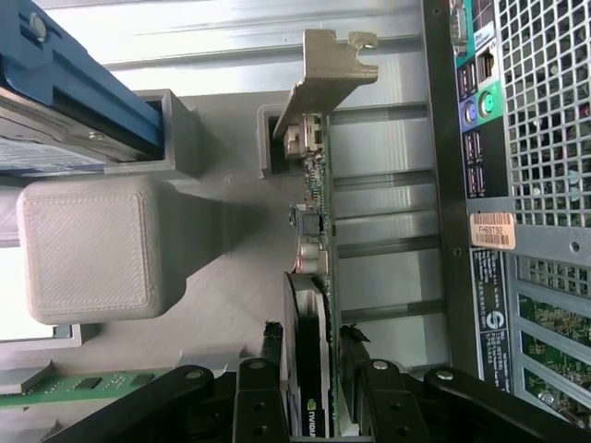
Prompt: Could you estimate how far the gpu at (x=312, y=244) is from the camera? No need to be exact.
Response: 140 mm

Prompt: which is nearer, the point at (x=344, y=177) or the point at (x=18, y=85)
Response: The point at (x=18, y=85)

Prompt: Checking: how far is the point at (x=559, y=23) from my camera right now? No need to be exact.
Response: 128 mm

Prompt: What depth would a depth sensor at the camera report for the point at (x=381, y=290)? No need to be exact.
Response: 221 mm

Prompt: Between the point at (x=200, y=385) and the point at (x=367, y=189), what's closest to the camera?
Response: The point at (x=200, y=385)

